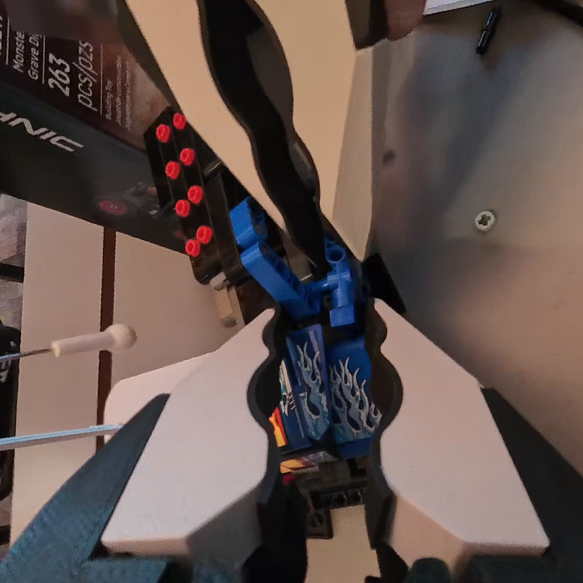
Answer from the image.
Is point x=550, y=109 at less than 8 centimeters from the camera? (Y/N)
N
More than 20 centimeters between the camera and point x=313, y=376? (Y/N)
N
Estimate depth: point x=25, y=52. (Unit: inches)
approx. 6.9 inches
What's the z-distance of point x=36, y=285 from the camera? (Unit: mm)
approx. 439 millimeters
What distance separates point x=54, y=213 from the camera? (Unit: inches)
approx. 17.2 inches
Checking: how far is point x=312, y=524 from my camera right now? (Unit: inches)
approx. 7.5 inches
